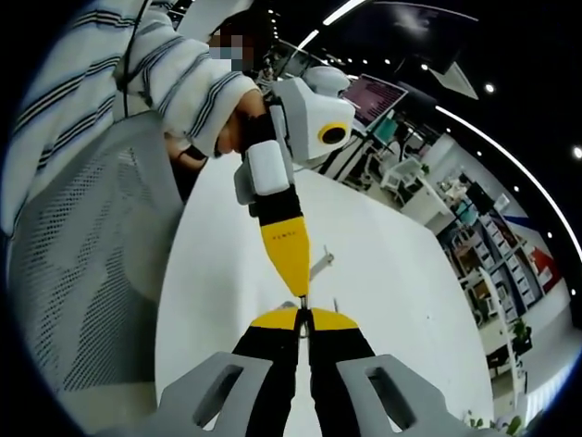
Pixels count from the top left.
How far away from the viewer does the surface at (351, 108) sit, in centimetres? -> 14.3 cm
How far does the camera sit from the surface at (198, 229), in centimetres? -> 27.1 cm
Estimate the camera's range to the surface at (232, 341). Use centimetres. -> 18.9 cm
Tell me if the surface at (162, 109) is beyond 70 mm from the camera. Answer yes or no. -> Yes
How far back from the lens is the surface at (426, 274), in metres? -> 0.542 m
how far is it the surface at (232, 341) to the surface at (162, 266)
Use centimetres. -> 13.3 cm
